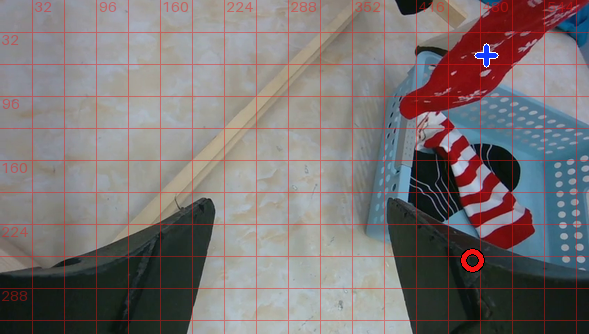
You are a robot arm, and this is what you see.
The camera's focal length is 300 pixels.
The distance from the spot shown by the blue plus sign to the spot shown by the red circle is 12.7 centimetres.
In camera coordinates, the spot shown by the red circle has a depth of 7.6 centimetres.
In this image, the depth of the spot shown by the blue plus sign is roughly 15.6 centimetres.
